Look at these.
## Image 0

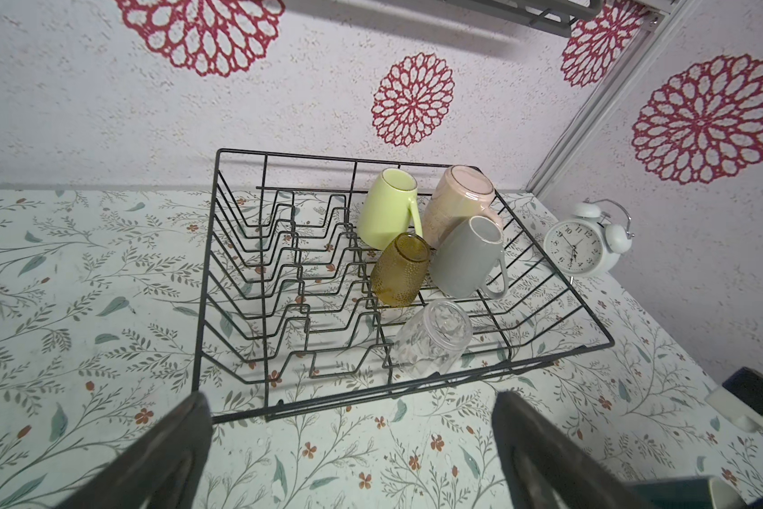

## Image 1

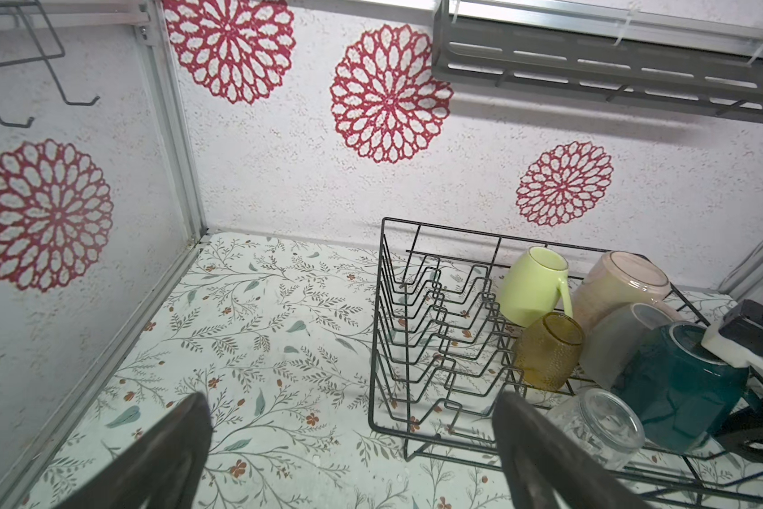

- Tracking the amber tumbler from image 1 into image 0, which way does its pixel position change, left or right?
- left
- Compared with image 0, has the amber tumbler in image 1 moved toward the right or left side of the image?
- right
